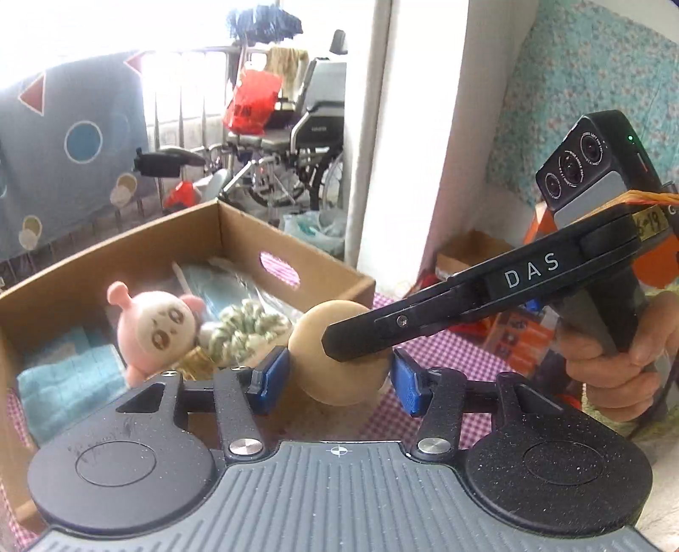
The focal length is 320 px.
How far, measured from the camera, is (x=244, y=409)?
0.076 metres

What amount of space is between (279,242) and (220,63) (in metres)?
1.704

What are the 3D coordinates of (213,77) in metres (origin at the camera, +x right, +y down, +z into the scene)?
(-0.728, -1.156, 1.444)

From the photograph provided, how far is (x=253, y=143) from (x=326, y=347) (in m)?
1.310

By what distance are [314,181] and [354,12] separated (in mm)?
732

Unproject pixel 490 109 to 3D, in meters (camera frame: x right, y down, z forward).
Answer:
(0.588, -0.674, 1.028)

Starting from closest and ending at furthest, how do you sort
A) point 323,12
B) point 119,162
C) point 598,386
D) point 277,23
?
point 598,386 < point 277,23 < point 119,162 < point 323,12

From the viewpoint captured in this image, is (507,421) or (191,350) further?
(191,350)

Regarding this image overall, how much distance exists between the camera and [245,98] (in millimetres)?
1198

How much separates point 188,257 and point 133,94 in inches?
54.80

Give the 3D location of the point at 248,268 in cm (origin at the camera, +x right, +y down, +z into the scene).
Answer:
(-13.4, -1.8, 45.1)

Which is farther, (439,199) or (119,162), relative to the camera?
(119,162)

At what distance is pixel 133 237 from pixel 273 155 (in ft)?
3.097

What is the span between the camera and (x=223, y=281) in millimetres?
430

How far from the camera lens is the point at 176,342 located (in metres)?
0.289

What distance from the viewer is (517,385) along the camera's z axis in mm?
84

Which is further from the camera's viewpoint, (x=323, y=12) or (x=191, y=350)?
(x=323, y=12)

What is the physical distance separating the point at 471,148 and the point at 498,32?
0.493 metres

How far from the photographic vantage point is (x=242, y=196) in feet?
5.475

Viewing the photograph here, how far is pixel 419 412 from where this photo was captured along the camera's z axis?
0.097 meters

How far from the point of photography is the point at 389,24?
797 millimetres

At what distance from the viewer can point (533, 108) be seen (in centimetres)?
102.3

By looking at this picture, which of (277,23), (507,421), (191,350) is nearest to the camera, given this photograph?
(507,421)
